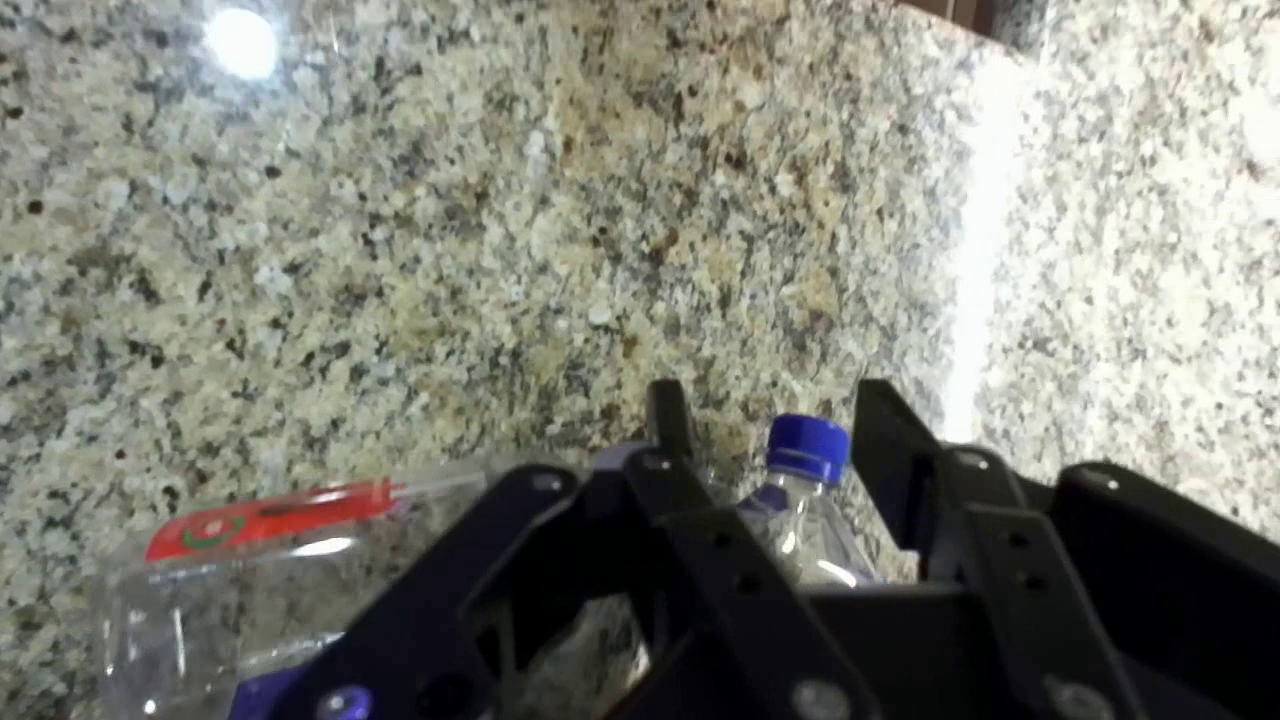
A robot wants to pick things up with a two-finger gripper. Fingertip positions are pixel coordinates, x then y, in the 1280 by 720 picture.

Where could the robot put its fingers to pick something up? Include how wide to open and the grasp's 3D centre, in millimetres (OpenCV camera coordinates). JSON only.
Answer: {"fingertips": [[257, 457], [282, 580]], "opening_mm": 34, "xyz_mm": [-102, 43, 200]}

